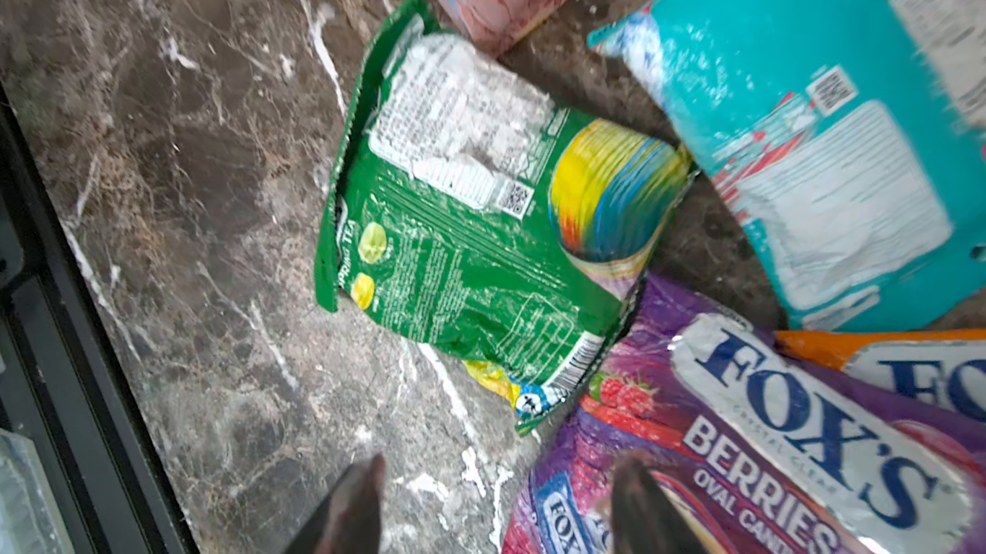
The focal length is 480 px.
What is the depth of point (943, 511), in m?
0.149
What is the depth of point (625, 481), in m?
0.086
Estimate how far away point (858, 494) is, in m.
0.156
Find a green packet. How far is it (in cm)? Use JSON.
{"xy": [502, 202], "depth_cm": 18.8}
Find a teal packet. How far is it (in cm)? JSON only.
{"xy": [906, 154], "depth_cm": 16.9}
